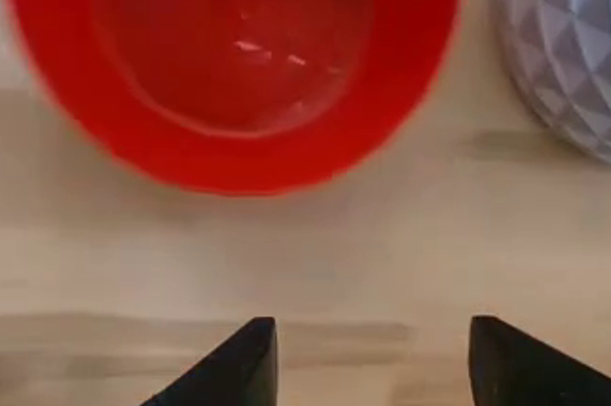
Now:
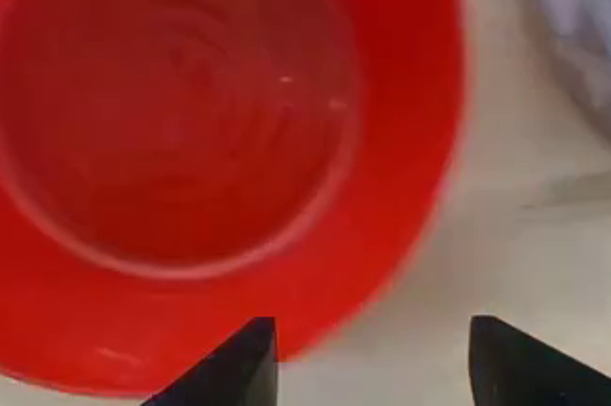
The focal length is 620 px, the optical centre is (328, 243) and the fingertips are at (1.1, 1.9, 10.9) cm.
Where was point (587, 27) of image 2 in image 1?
[528, 23]
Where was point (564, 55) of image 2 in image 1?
[512, 44]
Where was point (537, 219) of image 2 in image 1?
[465, 153]
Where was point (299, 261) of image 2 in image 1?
[283, 146]
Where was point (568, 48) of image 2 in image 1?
[515, 38]
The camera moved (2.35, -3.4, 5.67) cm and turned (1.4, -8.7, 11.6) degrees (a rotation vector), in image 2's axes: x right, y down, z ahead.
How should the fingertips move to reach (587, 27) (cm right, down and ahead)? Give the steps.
Same point in image 1: (528, 23)
Lens distortion: small
Corrected for the turn = (528, 23) rotated by (-1.4, 8.7, -11.6) degrees = (584, -19)
Shift in y = -19 - 27 = -46 px
Pixels from centre = -19 - 243 = -262 px
Depth = (focal length × move down - pixels from centre × move ahead) / shift = (620 × (-3.4) - (-262) × 5.67) / (-46) = (-2108 - (-1485.54)) / (-46) = -622.46 / (-46) = 13.5 cm
Right of the camera = (x - centre x) × depth / focal length = (587 - 328) × 13.5 / 620 = 5.6 cm
Down from the camera = (y - centre y) × depth / focal length = (27 - 243) × 13.5 / 620 = -4.7 cm
From the fingertips = (right, down, depth) - fingertips = (5.6, -4.7, 13.5) - (1.1, 1.9, 10.9) = (4.5, -6.6, 2.6) cm
Is that point where the fingertips would close? no
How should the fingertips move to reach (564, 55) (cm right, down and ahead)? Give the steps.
Same point in image 1: (512, 44)
Lens distortion: small
Corrected for the turn = (512, 44) rotated by (-1.4, 8.7, -11.6) degrees = (572, 6)
Shift in y = 6 - 55 = -49 px
Pixels from centre = 6 - 243 = -237 px
Depth = (focal length × move down - pixels from centre × move ahead) / shift = (620 × (-3.4) - (-237) × 5.67) / (-49) = (-2108 - (-1343.79)) / (-49) = -764.21 / (-49) = 15.6 cm
Right of the camera = (x - centre x) × depth / focal length = (564 - 328) × 15.6 / 620 = 5.9 cm
Down from the camera = (y - centre y) × depth / focal length = (55 - 243) × 15.6 / 620 = -4.7 cm
From the fingertips = (right, down, depth) - fingertips = (5.9, -4.7, 15.6) - (1.1, 1.9, 10.9) = (4.8, -6.6, 4.7) cm
Is that point where the fingertips would close? no
